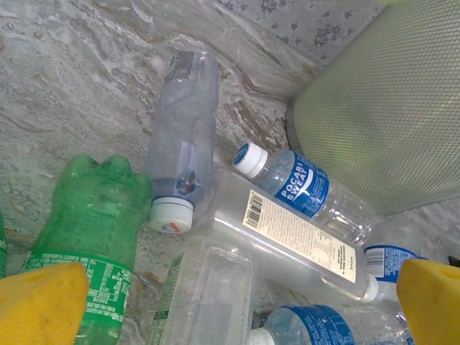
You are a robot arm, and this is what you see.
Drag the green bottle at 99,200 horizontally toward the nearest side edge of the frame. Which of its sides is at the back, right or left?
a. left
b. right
b
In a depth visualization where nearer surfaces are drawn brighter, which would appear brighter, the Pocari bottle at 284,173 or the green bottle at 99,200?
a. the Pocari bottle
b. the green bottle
b
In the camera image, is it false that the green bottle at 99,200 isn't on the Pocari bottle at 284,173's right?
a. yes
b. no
b
